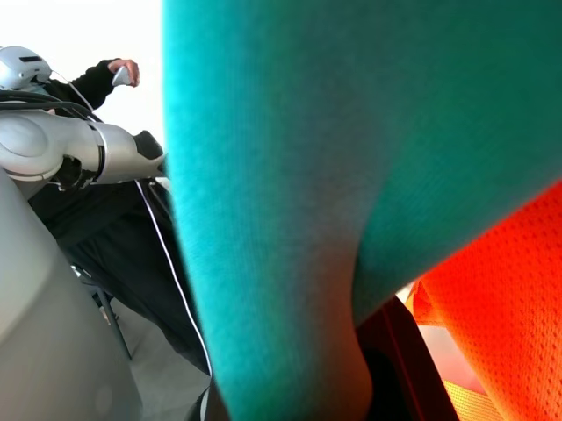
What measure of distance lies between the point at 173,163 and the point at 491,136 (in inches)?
1.90

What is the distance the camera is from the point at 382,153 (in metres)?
0.053

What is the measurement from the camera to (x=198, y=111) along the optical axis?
4.8cm

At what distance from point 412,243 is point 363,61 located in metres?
0.030

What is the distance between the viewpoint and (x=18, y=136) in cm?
27.7

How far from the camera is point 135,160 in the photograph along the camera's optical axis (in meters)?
0.420

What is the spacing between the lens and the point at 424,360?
0.062 m

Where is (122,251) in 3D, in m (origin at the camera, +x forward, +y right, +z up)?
(0.847, -0.378, -0.101)

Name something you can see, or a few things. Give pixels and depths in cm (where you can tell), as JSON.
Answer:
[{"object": "teal strap", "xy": [281, 175], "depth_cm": 4.9}, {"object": "person", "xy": [106, 88]}]

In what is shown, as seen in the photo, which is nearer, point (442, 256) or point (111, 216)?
point (442, 256)

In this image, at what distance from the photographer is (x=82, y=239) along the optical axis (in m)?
0.821

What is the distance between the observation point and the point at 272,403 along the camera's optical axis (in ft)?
0.184

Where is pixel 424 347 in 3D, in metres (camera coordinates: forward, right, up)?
(0.064, 0.028, -0.026)

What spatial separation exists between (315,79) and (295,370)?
0.044 meters

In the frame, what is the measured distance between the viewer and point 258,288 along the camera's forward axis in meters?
0.052

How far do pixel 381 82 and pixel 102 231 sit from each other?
35.69 inches

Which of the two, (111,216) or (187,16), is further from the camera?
(111,216)

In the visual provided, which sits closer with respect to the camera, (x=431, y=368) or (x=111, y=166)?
(x=431, y=368)
